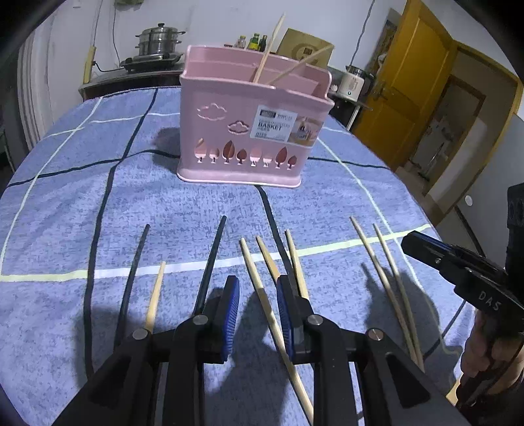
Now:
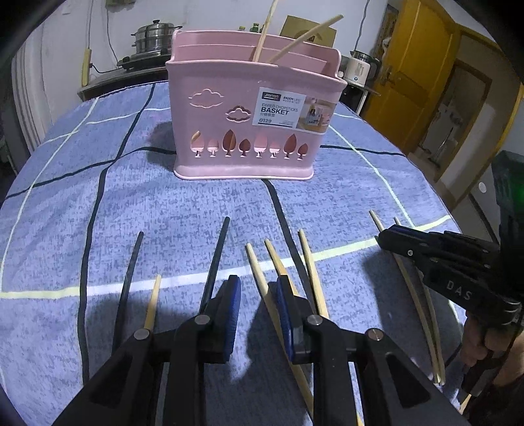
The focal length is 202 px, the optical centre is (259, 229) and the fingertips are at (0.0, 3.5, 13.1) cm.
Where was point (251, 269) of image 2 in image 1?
[244, 260]
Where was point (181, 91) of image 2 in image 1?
[190, 104]
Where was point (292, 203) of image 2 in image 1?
[280, 207]
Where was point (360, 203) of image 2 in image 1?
[342, 210]
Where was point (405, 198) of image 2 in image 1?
[385, 207]
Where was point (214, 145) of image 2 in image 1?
[215, 152]
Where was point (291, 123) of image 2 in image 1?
[283, 137]
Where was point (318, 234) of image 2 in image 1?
[302, 234]
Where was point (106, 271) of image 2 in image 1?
[114, 257]
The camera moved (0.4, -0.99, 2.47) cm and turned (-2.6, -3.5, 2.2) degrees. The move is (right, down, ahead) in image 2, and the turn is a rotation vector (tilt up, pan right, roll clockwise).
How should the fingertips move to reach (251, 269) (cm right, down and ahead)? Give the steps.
In image 1: (244, 260)
Lens distortion: small
Without the rotation = (244, 260) rotated by (2.6, 3.5, -2.2) degrees = (257, 251)
Parallax in y = 251 - 269 = -18 px
Pixels from centre = 251 - 229 = 22 px
Depth = (focal length * move down - pixels from centre * move ahead) / parallax = (202 * (-0.99) - 22 * 2.47) / (-18) = (-199.98 - 54.34) / (-18) = -254.32 / (-18) = 14.1 cm
Right of the camera = (x - centre x) * depth / focal length = (251 - 259) * 14.1 / 202 = -0.6 cm
Down from the camera = (y - centre y) * depth / focal length = (269 - 229) * 14.1 / 202 = 2.8 cm
Offset = (right, down, depth) - fingertips = (-0.6, 2.8, 14.1) - (0.0, 3.5, 13.1) = (-0.6, -0.7, 1.0) cm
Between the fingers? maybe
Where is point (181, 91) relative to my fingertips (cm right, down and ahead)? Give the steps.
In image 1: (190, 104)
Lens distortion: too large to triangulate
Depth ≈ 11.5 cm
Right of the camera ≈ -5.8 cm
Down from the camera ≈ -10.1 cm
Offset = (right, down, depth) - fingertips = (-5.8, -10.1, 11.5) - (0.0, 3.5, 13.1) = (-5.8, -13.6, -1.6) cm
Between the fingers? no
